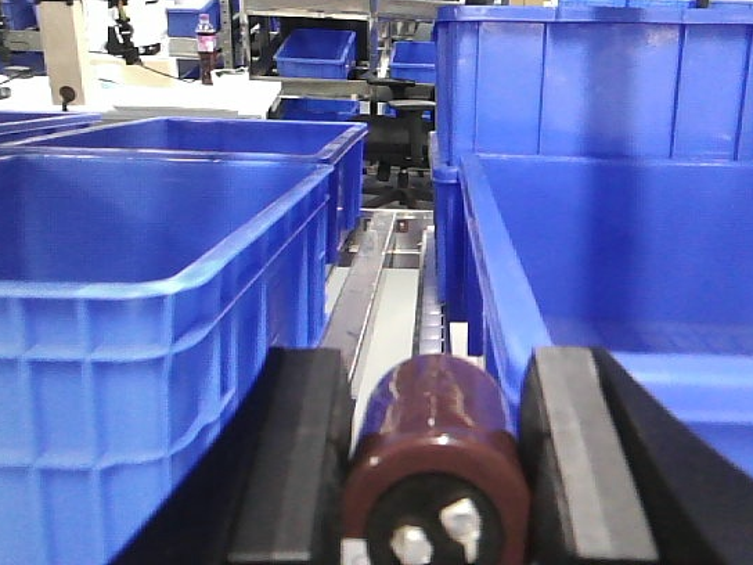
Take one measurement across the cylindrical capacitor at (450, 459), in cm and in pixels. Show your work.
Real size ~ 2.3 cm
Endpoints: (353, 459), (516, 459)
Apparent size = 516 - 353 = 163 px
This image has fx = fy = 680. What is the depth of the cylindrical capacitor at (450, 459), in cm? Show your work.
Depth = focal length * real size / apparent size = 680 * 2.3 / 163 = 9.6 cm
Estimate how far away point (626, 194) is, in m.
0.663
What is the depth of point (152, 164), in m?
0.674
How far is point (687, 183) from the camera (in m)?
0.660
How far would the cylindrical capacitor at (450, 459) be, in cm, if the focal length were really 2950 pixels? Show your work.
Depth = focal length * real size / apparent size = 2950 * 2.3 / 163 = 41.6 cm
